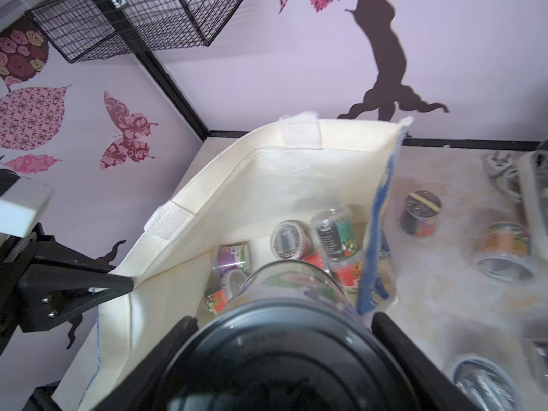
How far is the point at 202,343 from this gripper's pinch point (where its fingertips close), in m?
0.037

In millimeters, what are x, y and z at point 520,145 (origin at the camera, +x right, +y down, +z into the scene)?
(492, -111, 428)

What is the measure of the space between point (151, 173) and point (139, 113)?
158mm

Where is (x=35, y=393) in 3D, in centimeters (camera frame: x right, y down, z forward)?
(-53.0, 39.1, 55.5)

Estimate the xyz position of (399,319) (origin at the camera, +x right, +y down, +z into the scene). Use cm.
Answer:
(20.4, 17.1, 36.5)

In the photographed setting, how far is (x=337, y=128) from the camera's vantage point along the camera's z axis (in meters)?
0.198

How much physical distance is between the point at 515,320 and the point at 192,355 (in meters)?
0.456

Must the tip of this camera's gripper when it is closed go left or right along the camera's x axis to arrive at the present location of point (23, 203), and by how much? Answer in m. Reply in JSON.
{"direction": "left", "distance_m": 0.186}

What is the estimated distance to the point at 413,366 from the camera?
0.066 meters

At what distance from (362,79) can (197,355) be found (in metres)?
0.532

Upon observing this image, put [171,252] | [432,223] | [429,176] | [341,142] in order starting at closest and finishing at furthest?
1. [341,142]
2. [171,252]
3. [432,223]
4. [429,176]

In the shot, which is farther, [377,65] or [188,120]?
[188,120]

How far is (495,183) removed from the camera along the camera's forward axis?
0.406m

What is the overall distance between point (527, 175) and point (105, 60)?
0.897m

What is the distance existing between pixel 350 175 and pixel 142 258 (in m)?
0.245

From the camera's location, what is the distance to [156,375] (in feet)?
0.230

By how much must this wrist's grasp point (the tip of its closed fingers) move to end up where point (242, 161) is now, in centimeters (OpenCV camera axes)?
(-3.8, -9.1, 14.1)

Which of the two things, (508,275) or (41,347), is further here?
(41,347)

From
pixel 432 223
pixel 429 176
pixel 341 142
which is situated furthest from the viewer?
pixel 429 176

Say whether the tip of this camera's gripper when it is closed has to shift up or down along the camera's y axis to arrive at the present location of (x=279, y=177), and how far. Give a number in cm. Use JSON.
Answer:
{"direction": "up", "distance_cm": 8.1}

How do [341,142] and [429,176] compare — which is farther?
[429,176]

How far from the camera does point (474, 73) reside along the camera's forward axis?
0.384 m

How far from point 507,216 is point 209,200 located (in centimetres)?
49.5

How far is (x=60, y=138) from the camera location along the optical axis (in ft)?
1.727

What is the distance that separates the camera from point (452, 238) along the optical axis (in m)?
0.393

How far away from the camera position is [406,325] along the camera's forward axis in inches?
14.06

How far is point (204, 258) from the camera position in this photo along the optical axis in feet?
1.391
